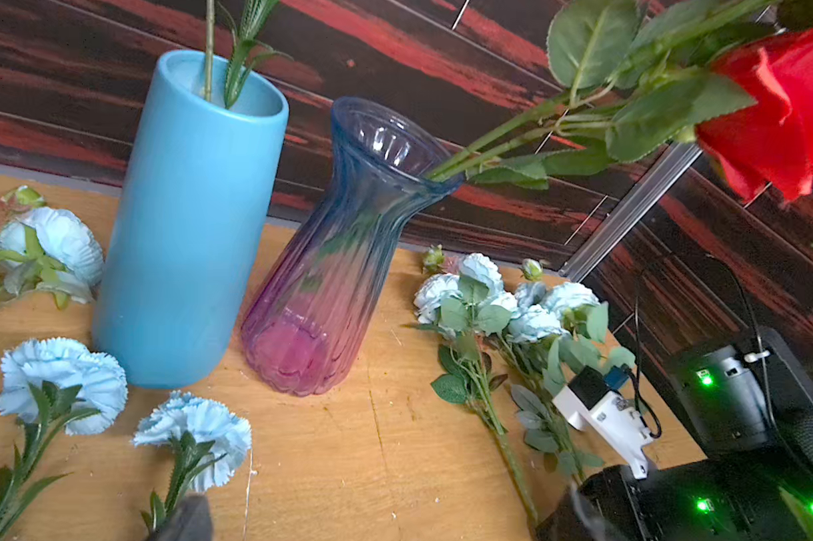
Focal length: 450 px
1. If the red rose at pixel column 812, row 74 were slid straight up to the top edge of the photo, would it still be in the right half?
yes
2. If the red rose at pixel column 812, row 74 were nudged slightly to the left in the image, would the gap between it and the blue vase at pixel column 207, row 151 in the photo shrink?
yes
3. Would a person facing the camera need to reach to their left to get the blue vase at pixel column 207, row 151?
no
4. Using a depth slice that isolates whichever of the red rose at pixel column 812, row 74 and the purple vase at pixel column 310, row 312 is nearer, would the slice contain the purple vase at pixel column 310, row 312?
no
